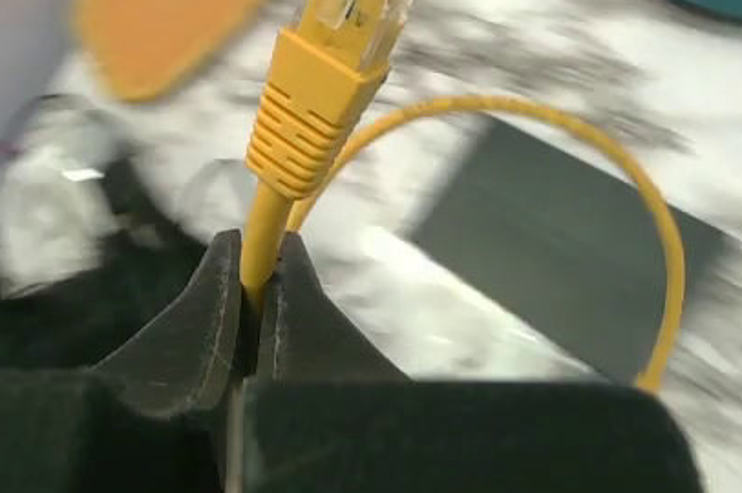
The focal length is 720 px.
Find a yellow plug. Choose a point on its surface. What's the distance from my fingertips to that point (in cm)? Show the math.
Where the fingertips would meet: at (262, 252), depth ≈ 14.9 cm
Yellow plug: at (329, 62), depth ≈ 8.8 cm
Ahead = object depth − fingertip depth = 8.8 − 14.9 = -6.1 cm
Right of the fingertips ≈ 1.1 cm
Down from the fingertips ≈ -3.1 cm
Straight-line distance = √(ahead² + right² + down²) = √((-6.1)² + 1.1² + (-3.1)²) = 6.9 cm
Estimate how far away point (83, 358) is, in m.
0.376
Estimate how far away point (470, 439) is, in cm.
3.2
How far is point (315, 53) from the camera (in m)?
0.089
